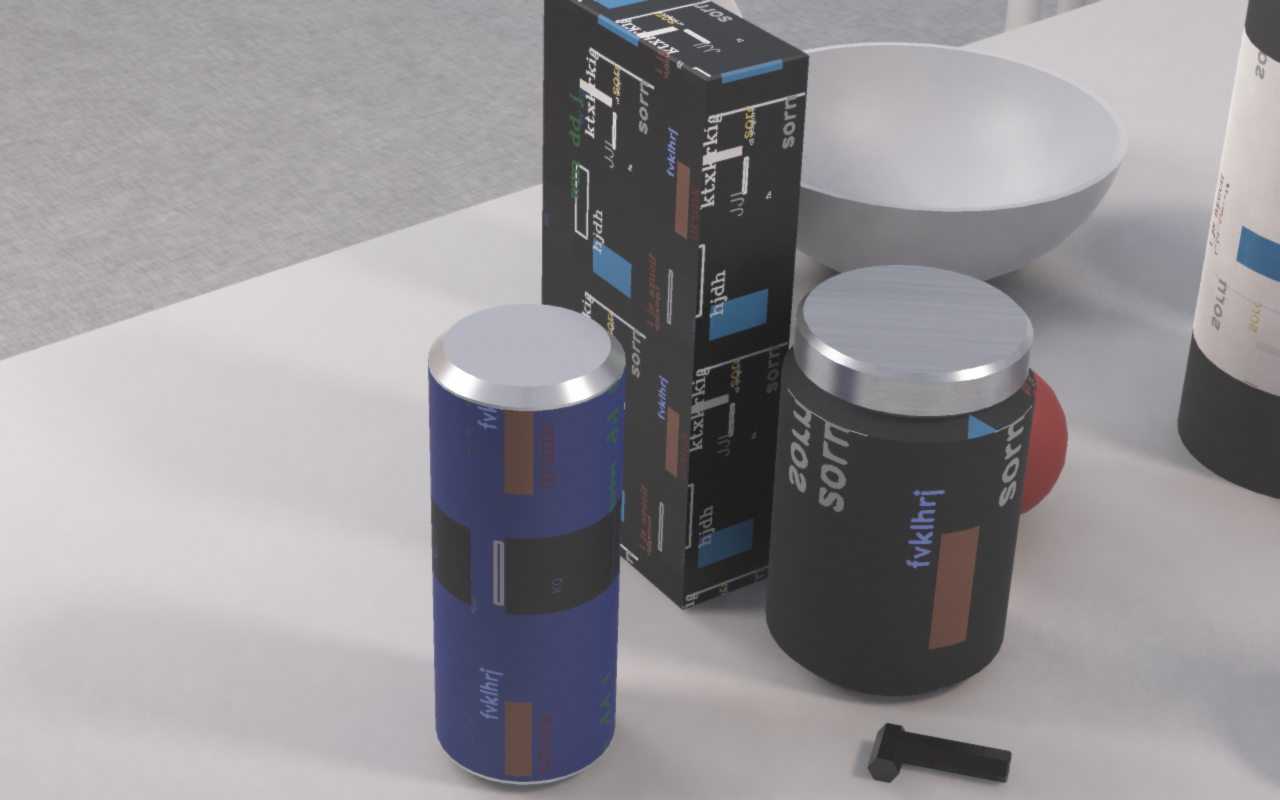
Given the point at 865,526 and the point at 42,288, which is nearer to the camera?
the point at 865,526

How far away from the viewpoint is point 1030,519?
807 mm

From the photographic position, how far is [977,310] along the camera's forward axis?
693 millimetres

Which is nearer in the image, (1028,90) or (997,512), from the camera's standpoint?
(997,512)

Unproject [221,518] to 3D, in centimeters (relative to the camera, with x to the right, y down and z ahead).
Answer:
(-14.1, 4.0, 79.4)

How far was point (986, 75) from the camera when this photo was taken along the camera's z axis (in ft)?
3.336

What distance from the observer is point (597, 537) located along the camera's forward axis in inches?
25.26

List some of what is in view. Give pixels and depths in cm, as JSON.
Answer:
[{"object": "can", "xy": [526, 540], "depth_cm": 63.1}, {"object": "jar", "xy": [899, 478], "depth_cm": 67.4}]

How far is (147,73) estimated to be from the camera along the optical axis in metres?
2.769

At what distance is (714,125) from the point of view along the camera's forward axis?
26.39 inches

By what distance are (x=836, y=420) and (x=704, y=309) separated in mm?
56

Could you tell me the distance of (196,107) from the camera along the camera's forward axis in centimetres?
268.9

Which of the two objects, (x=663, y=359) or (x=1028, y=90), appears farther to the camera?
(x=1028, y=90)

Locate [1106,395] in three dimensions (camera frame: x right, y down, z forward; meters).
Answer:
(0.175, -0.002, 0.881)

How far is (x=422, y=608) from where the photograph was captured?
753 mm

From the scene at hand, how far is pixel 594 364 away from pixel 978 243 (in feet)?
1.021

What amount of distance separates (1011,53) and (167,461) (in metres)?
0.527

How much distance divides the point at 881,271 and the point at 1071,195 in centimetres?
21.0
